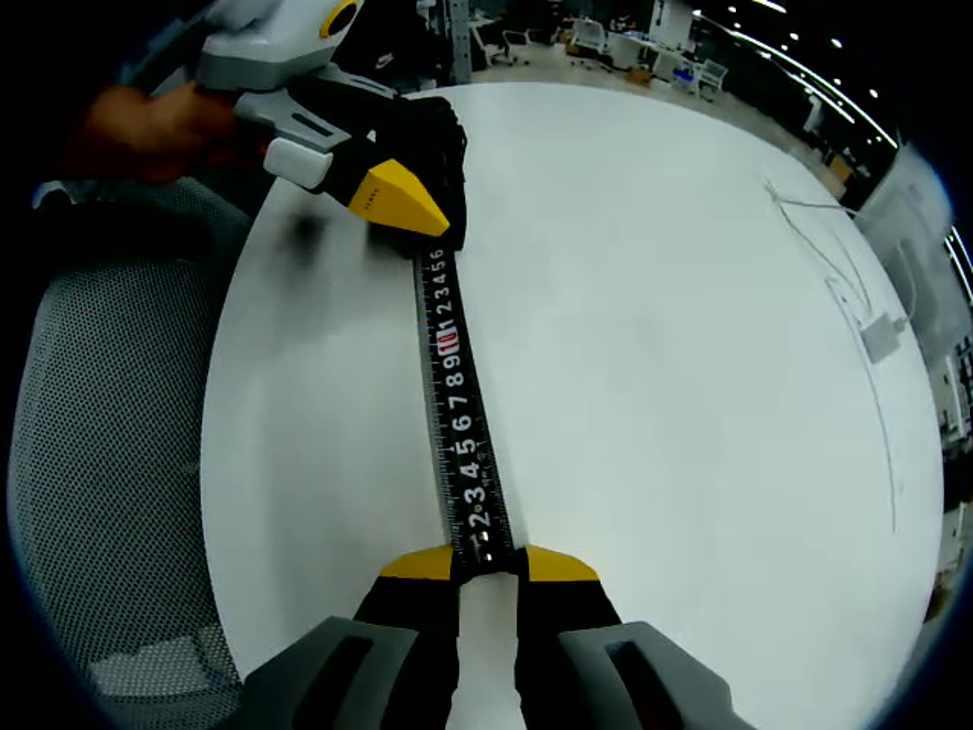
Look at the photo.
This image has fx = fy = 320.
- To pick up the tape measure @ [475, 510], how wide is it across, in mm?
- Approximately 21 millimetres
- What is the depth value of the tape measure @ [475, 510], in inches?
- Approximately 4.4 inches
